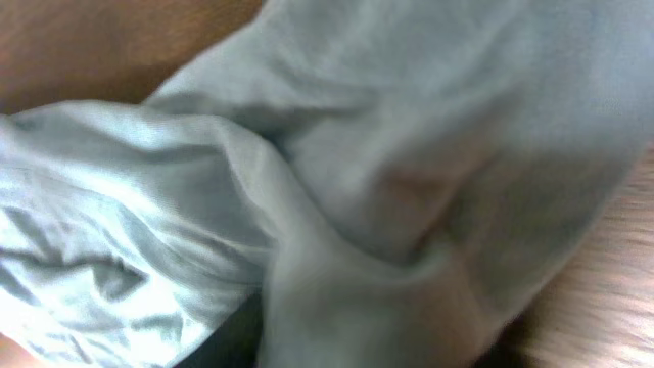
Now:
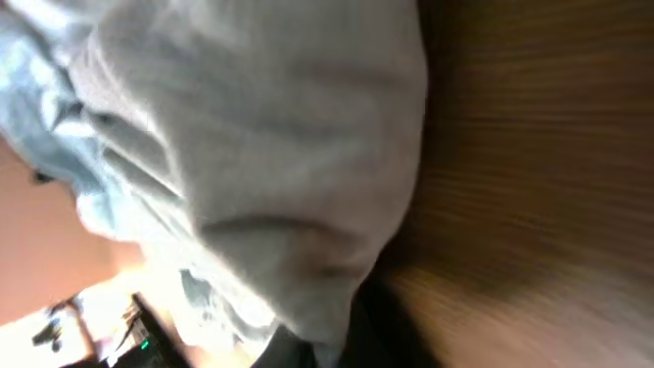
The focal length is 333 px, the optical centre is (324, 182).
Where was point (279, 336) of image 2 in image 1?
on the gripper
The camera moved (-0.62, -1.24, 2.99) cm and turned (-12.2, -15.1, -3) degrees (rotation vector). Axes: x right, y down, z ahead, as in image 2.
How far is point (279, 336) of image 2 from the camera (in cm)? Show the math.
Same point in image 1: it moves with the camera, so can't triangulate
Depth ≈ 6.4 cm
